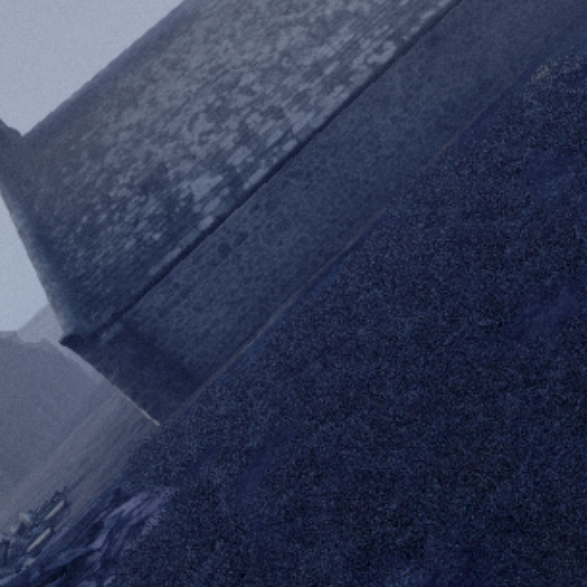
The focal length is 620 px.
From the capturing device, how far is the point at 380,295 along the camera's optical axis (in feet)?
33.0

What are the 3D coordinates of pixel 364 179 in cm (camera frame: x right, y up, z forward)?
(206, 325, 1720)

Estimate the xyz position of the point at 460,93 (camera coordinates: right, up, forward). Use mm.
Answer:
(4878, 5857, 16967)

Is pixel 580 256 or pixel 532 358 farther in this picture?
pixel 580 256

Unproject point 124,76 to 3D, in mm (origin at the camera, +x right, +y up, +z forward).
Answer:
(-5553, 7440, 21735)

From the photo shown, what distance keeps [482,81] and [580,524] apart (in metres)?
16.0

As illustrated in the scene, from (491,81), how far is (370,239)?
736 centimetres

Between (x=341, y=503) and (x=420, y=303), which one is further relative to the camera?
(x=420, y=303)

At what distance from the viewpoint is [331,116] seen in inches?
656

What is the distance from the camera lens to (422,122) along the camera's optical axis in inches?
671

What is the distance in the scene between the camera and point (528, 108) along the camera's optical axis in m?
12.0

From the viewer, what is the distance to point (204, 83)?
1958 centimetres

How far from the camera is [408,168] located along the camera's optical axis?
1722cm

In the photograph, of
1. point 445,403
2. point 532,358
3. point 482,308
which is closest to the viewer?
point 532,358

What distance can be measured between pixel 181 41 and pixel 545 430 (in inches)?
796

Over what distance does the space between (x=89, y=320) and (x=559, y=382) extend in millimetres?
14789

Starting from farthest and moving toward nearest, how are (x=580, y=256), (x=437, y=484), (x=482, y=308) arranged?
(x=482, y=308)
(x=580, y=256)
(x=437, y=484)

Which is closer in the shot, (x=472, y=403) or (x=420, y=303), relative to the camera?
(x=472, y=403)

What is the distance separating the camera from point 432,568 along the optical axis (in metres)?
4.50

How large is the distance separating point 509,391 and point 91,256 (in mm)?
15547

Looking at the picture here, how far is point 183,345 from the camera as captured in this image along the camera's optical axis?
1760 centimetres

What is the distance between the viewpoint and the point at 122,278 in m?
17.6

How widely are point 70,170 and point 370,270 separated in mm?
12518
